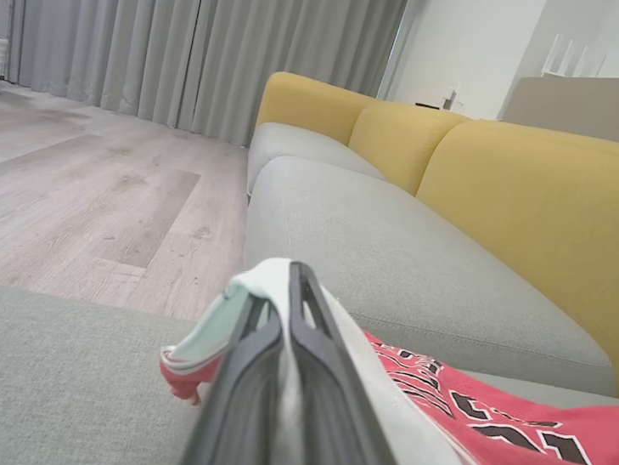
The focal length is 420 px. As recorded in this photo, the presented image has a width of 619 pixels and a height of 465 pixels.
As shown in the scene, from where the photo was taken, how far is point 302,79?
267.9cm

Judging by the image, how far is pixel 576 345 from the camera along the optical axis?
650 millimetres

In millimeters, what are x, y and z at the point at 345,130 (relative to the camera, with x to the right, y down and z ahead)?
(226, -648, 2686)

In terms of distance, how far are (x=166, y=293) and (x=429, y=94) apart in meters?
2.055

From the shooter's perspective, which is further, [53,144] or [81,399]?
[53,144]

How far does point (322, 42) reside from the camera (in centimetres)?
332.2

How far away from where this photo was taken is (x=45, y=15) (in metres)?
2.955

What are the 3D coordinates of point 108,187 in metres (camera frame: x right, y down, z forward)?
(-0.801, -0.180, 1.612)

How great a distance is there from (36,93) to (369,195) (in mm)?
3031

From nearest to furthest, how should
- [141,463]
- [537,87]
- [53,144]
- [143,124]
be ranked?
[141,463], [537,87], [53,144], [143,124]

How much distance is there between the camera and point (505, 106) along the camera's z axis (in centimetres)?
177.1

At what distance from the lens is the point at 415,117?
183.5cm

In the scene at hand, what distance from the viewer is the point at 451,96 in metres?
2.218

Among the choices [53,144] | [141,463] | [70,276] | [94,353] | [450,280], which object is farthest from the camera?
[53,144]

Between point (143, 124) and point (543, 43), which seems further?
point (143, 124)

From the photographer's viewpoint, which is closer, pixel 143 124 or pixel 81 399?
pixel 81 399

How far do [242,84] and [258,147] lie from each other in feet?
5.113

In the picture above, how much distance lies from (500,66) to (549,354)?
1.605 meters

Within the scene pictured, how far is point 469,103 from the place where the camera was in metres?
2.031

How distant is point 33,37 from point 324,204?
326.2 centimetres

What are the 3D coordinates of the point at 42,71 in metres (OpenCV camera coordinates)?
(-2.054, -1.239, 3.062)

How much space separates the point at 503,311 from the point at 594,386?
0.575ft

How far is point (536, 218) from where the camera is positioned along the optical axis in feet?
3.241
